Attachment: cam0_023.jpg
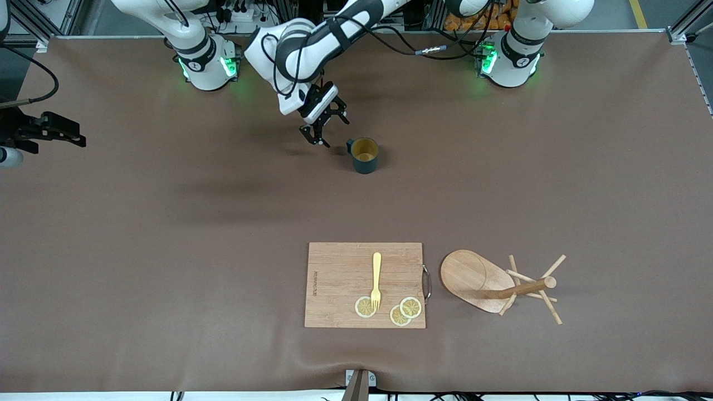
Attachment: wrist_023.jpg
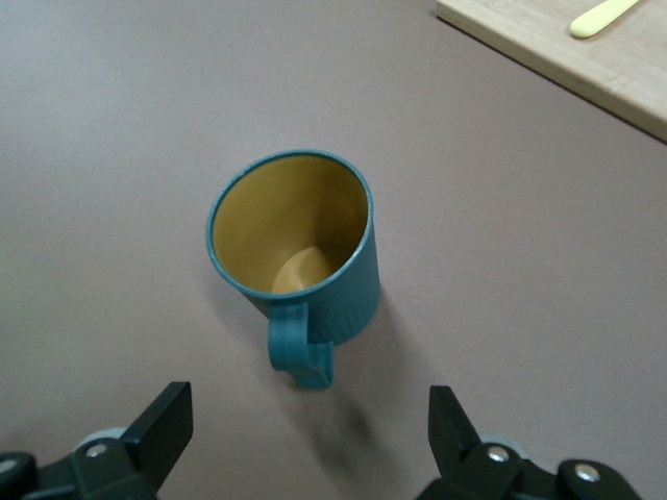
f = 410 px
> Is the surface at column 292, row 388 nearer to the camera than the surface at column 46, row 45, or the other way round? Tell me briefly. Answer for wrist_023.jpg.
Going with the surface at column 292, row 388.
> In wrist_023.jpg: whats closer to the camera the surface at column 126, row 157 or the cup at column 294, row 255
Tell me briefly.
The cup at column 294, row 255 is closer to the camera.
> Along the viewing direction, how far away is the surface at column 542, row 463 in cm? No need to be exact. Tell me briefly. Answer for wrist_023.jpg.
Depth: 21 cm.
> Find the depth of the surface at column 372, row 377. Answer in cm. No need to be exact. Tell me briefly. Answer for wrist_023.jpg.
That's 24 cm.
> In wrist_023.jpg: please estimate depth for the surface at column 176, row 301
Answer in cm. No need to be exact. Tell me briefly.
The camera is 29 cm from the surface at column 176, row 301.
